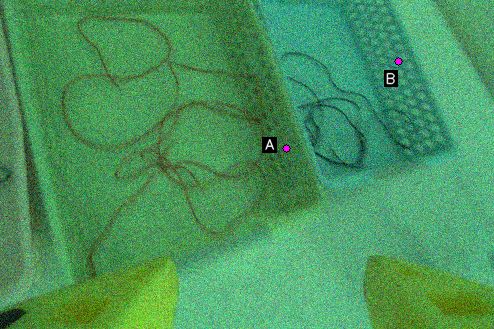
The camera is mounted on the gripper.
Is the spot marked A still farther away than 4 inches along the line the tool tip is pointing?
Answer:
yes
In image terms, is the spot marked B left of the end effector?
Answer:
no
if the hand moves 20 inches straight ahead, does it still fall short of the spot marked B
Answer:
no
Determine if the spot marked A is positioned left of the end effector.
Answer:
no
